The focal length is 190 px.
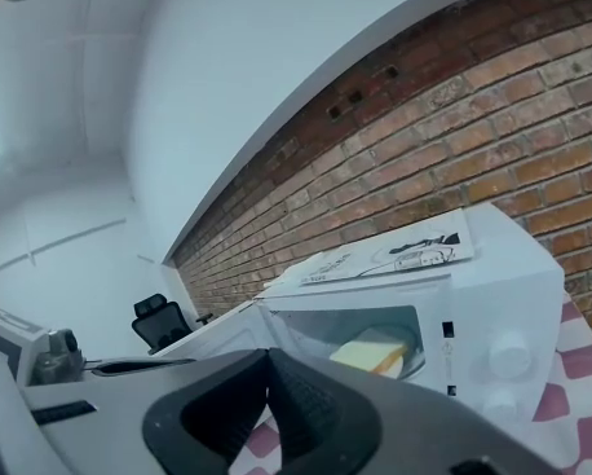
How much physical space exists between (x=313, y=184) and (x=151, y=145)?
131.4cm

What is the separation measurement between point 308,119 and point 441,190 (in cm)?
43.4

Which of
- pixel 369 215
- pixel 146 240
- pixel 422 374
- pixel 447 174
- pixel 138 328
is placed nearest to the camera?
pixel 422 374

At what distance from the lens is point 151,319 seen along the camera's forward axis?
146.6cm

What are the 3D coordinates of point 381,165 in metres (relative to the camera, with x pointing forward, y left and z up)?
(0.501, -0.233, 0.196)

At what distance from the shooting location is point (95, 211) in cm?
163.2

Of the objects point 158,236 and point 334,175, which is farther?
point 158,236

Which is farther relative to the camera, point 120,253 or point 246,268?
point 120,253

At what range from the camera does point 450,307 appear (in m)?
0.166

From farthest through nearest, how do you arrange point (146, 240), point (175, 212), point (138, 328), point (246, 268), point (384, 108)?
point (146, 240) → point (138, 328) → point (175, 212) → point (246, 268) → point (384, 108)

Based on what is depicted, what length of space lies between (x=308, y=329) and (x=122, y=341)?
92.93 inches

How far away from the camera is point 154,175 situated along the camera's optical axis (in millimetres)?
1257

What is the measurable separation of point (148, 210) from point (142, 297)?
3.342 feet

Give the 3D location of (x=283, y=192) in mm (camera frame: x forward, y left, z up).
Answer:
(735, 45, 173)

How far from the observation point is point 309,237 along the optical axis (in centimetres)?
72.3

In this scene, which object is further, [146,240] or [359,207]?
[146,240]

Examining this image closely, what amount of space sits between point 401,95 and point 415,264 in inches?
18.20

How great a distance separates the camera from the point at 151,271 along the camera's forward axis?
6.404 feet

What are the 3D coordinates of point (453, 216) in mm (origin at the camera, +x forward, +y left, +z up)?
(268, -246, 36)

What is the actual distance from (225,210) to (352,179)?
71.1 cm

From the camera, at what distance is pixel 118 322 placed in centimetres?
152.0

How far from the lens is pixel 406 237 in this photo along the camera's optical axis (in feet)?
0.942

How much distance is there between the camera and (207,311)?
1.804 metres
